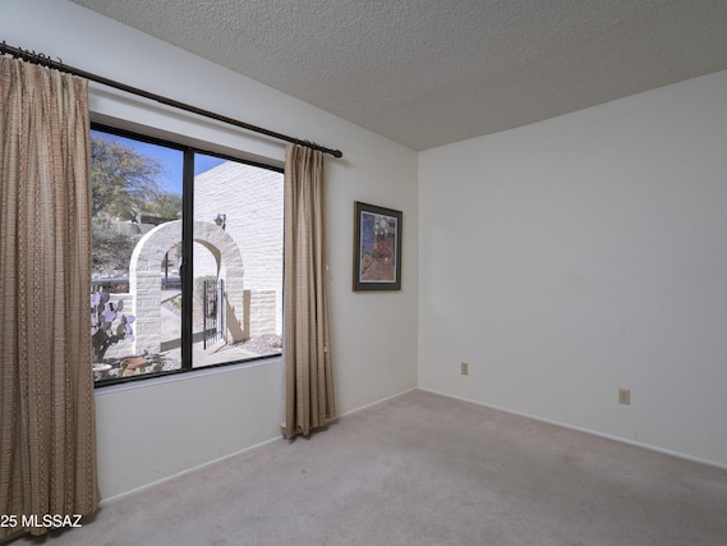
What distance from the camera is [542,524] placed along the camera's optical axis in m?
1.71

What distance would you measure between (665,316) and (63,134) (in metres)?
3.61

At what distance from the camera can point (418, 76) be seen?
2.36 meters

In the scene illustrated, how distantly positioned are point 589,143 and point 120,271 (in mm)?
3310

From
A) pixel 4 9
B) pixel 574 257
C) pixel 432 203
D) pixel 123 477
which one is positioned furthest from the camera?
pixel 432 203

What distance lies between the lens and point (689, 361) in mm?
2305

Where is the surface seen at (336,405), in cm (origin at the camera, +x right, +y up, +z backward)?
(-21, -108, -300)

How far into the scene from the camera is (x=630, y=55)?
2059 millimetres

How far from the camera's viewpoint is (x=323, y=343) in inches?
109

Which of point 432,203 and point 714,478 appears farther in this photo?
point 432,203

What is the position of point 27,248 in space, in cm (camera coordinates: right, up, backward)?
(-145, 10, -165)

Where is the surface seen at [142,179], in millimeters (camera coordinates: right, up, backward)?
(-1286, 544, -2198)

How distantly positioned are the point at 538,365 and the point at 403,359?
126cm

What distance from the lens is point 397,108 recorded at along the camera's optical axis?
2823mm

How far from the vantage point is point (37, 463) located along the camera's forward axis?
64.9 inches

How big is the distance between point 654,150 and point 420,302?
229cm

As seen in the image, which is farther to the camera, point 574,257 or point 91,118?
point 574,257

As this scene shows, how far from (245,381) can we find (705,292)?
10.0 feet

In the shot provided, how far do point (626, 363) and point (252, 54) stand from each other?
3.23m

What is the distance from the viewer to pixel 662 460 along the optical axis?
2272 mm

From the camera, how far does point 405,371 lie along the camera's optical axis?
3691 millimetres

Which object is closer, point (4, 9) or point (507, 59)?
point (4, 9)

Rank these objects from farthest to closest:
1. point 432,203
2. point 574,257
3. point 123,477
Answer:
point 432,203, point 574,257, point 123,477
